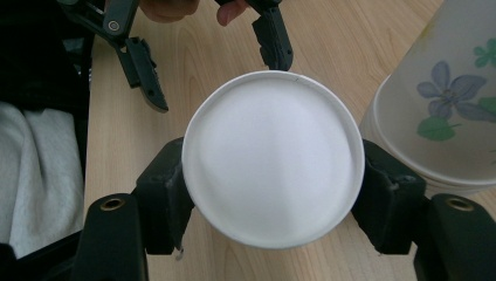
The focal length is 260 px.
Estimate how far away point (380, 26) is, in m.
0.286
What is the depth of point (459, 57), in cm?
8.5
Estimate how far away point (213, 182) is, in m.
0.077
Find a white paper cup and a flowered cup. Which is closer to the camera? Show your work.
White paper cup: pixel (274, 158), depth ≈ 7.7 cm
Flowered cup: pixel (429, 121), depth ≈ 10.2 cm
Comparison: 7.7 < 10.2
Closer to the camera: white paper cup
